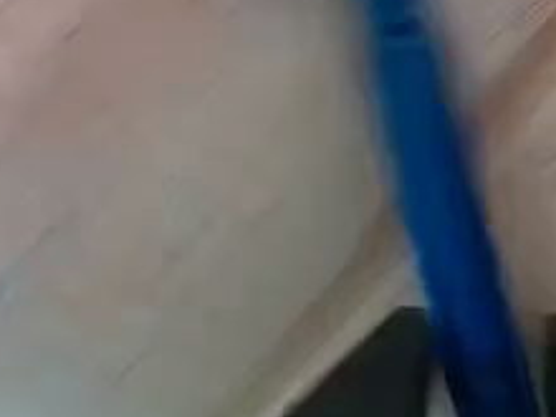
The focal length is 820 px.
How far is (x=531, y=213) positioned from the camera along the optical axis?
0.10m

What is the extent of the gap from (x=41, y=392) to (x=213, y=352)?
24mm

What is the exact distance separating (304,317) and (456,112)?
3.4cm

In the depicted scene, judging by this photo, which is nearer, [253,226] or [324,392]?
[324,392]

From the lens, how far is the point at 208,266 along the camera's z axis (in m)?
0.11

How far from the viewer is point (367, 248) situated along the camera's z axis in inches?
4.26

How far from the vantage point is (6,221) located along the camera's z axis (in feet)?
0.38

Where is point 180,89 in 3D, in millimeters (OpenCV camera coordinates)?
(-12, -16, 110)

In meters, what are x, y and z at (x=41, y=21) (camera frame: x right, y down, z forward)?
(-0.030, -0.024, 0.112)

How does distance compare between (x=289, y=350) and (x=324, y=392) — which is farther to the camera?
(x=289, y=350)

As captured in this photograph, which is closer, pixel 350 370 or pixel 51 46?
pixel 350 370

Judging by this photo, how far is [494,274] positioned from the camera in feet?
0.31

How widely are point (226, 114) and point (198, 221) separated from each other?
1.4 centimetres

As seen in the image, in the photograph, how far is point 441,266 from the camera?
0.311 feet

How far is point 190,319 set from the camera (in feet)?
0.37

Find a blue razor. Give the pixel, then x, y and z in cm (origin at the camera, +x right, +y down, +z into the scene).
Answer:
[403,69], at (1.5, -1.6, 9.4)

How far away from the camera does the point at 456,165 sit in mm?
94
